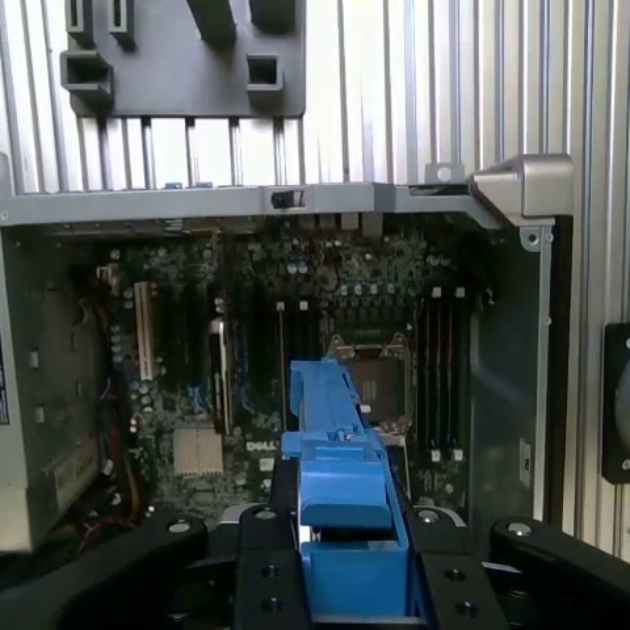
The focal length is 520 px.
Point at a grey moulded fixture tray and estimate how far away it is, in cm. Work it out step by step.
Position in the image: (160, 58)
Opposite edges: (62, 58), (303, 58)
Size in the image = 303 - 62 = 241 px
Actual size ≈ 19.7 cm
Distance from the camera = focal length * actual size / size in the image = 520 * 19.7 / 241 = 42.5 cm
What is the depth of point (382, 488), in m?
0.114
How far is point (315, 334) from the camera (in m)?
0.466
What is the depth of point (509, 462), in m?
0.398
